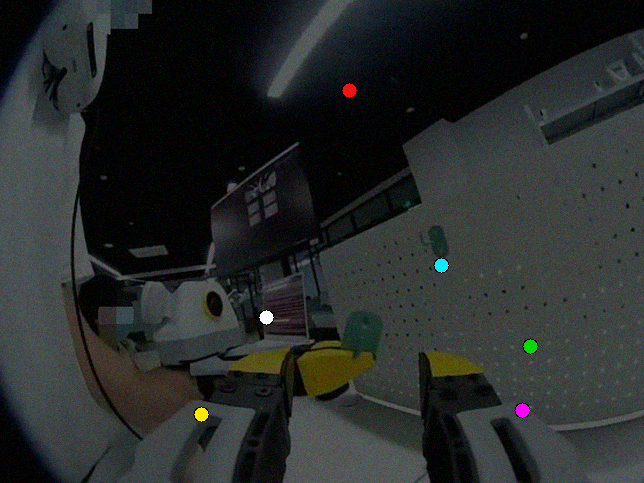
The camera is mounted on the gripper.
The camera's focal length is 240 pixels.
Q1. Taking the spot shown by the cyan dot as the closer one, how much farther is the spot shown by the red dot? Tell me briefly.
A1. That's about 1768 mm.

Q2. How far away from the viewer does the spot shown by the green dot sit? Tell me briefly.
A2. 193 mm, roughly.

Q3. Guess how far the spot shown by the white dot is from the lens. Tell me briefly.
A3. Roughly 1010 mm from the viewpoint.

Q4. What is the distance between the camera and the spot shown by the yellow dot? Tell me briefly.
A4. Somewhere near 55 mm.

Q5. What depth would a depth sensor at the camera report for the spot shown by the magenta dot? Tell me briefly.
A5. About 38 mm.

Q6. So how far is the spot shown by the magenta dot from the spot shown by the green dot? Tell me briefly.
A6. They're about 260 mm apart.

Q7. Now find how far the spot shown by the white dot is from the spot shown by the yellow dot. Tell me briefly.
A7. Straight line: 1015 mm.

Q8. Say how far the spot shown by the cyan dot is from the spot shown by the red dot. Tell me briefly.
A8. 2339 mm or so.

